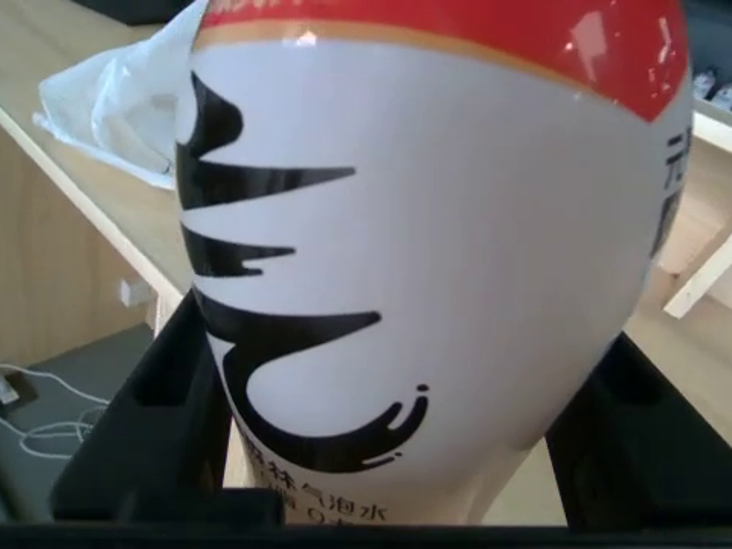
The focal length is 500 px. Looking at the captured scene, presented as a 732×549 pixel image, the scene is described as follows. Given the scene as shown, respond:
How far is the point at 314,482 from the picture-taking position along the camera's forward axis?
8.4cm

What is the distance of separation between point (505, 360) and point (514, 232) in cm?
1.9

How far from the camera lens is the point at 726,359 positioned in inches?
19.34

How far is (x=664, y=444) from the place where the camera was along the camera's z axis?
0.243 ft

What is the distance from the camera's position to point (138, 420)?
7.4cm

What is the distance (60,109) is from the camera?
0.413 meters

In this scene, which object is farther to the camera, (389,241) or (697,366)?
(697,366)

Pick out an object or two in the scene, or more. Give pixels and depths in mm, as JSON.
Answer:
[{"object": "bottle", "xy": [423, 260], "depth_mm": 62}]

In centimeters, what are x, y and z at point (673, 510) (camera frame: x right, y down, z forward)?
(3.9, 3.0, 6.5)

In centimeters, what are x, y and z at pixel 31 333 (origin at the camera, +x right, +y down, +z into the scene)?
(-83.0, 14.5, 120.1)

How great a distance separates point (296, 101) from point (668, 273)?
640 millimetres

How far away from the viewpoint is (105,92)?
0.437m

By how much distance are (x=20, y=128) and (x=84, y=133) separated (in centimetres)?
6.6

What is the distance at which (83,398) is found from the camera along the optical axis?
1237 millimetres

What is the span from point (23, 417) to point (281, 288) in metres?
1.423

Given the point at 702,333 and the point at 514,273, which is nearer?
the point at 514,273

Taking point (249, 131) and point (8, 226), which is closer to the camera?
point (249, 131)

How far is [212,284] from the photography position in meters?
0.072
